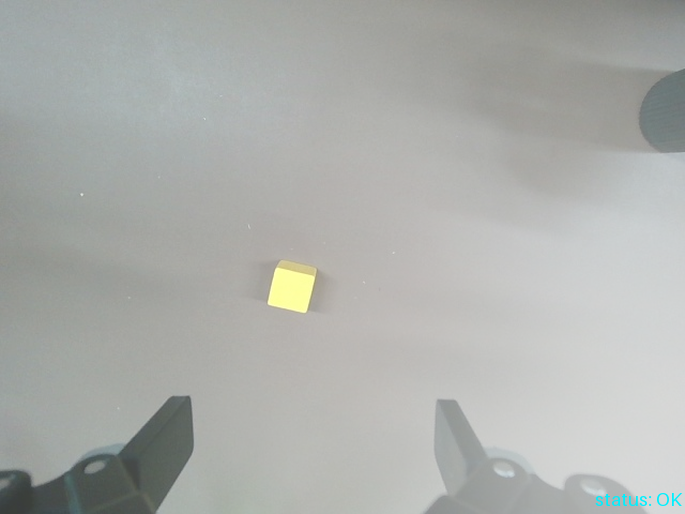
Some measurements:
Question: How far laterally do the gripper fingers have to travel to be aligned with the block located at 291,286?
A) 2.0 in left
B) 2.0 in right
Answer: A

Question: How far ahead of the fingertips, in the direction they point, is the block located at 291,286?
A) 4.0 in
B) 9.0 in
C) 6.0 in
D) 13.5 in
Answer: D

